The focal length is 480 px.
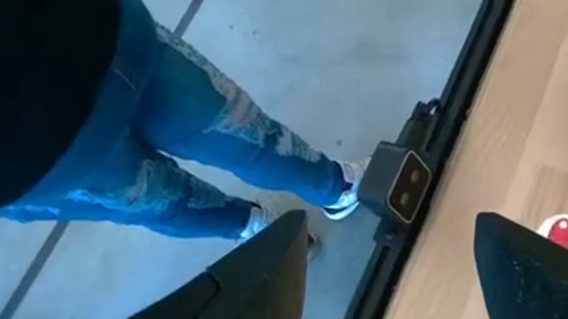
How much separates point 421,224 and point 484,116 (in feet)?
0.322

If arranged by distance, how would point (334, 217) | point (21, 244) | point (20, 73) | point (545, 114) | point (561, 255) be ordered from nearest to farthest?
1. point (561, 255)
2. point (545, 114)
3. point (20, 73)
4. point (334, 217)
5. point (21, 244)

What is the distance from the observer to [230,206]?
1.220 m

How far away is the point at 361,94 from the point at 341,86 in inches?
3.32

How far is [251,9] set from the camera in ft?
6.525

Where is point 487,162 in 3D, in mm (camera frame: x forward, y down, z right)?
(343, 2, 151)

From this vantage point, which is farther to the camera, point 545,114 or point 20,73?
point 20,73

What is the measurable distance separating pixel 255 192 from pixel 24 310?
3.349ft

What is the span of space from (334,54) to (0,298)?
1.575 m

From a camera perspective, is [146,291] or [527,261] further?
[146,291]

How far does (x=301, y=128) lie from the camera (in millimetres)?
1584

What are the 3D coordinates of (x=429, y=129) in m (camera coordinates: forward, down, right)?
(0.358, -0.023, 0.112)

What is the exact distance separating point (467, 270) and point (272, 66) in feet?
5.021

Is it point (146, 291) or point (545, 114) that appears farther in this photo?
point (146, 291)

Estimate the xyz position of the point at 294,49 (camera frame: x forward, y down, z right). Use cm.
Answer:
(175.8, -39.9, 4.2)

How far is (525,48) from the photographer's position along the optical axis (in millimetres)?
363

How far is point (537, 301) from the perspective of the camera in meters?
0.074

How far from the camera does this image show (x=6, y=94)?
1.994 ft

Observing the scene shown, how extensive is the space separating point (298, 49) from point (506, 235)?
1.712 metres

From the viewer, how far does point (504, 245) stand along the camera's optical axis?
0.085 meters

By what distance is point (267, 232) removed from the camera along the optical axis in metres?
0.095

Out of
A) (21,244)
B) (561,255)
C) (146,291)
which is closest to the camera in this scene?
(561,255)

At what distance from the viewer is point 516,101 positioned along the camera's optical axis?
13.76 inches
